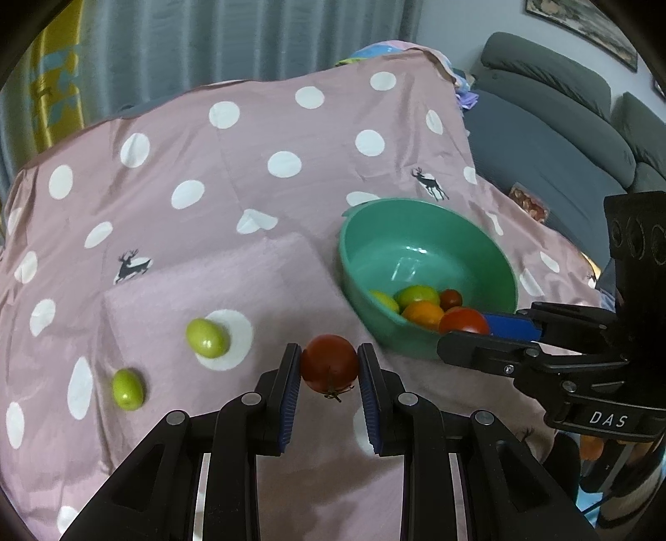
Work out whether the pink polka-dot cloth at (258, 125) or the green bowl at (362, 233) is the more distant one. -> pink polka-dot cloth
In the actual world, the green bowl at (362, 233) is how far from the pink polka-dot cloth at (258, 125)? In metres, please. Roughly is fine. Just the number. -> 0.37
Between the dark red tomato at (330, 363) and the surface at (389, 405), what's the distance? In metres, please. Roughly is fine. Just the number. -> 0.04
Report the depth value at the surface at (485, 116). In metres, please. Roughly is fine. Just the number. -> 0.57
Can you tell me which is farther away, the surface at (495, 319) or the dark red tomato at (330, 363)? -> surface at (495, 319)
depth check: the surface at (389, 405) vs the surface at (327, 160), which is farther -> surface at (327, 160)
